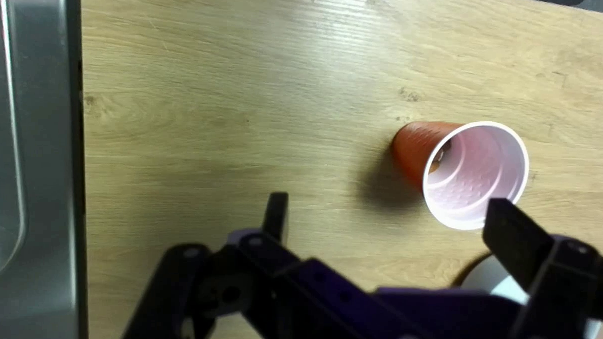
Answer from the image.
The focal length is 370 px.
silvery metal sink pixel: (2, 158)
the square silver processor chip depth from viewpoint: Square silver processor chip not found
